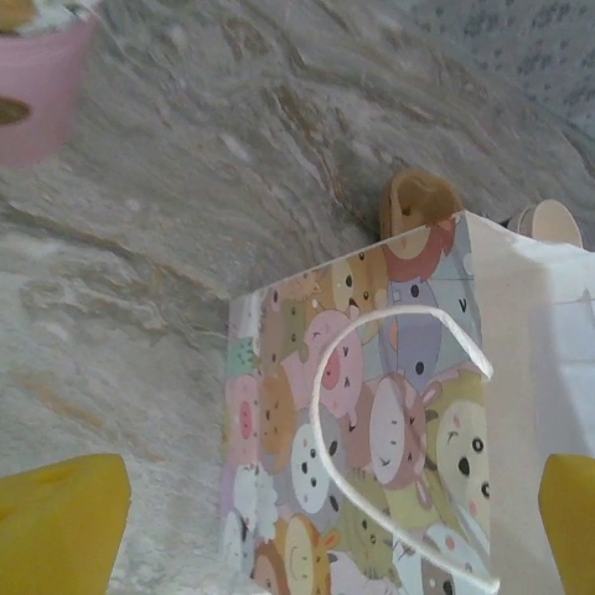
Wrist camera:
Aligning the TCP with the pink cup at column 5, row 93 requires a shift to the left.
Pointing the TCP at the pink cup at column 5, row 93 means moving it in the image up.
